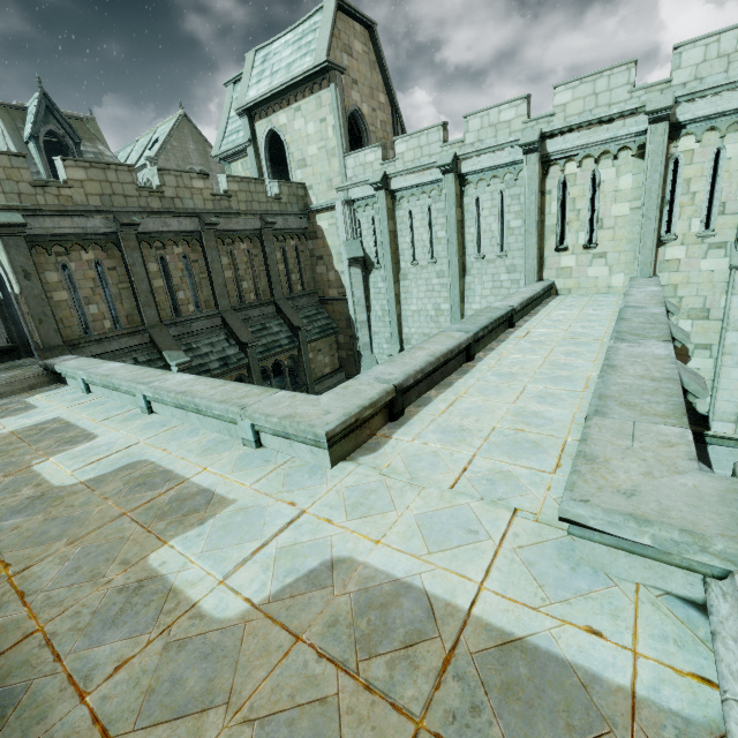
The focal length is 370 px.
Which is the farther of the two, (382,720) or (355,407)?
(355,407)

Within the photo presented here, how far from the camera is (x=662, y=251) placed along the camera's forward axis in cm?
1255

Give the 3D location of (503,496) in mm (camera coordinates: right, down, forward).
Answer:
(1338, 1269, 3674)

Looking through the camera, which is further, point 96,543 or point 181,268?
point 181,268

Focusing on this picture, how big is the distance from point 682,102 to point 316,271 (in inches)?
643

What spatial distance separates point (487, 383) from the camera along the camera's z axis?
21.6 ft

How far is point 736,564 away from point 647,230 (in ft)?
44.3

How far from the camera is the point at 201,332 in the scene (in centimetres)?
1602

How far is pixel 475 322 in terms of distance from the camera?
28.8ft

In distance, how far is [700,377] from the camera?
19.4ft

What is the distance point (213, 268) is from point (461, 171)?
11.3 m

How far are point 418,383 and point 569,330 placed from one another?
5.56 meters

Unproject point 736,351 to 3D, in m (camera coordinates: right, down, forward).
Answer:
(11.64, -0.57, 11.70)

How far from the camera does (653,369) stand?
189 inches

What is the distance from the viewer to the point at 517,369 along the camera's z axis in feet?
23.2

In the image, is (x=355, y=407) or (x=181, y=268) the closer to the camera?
(x=355, y=407)

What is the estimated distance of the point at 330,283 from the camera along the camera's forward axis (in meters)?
21.1

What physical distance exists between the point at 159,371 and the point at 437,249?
13197 millimetres

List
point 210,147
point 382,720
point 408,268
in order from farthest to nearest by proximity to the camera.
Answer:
point 210,147, point 408,268, point 382,720

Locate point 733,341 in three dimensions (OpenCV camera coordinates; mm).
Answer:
(11552, -858, 11680)

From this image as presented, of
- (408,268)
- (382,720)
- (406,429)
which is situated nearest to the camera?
(382,720)

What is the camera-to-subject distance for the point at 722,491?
8.45 feet

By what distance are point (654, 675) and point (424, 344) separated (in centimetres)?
576
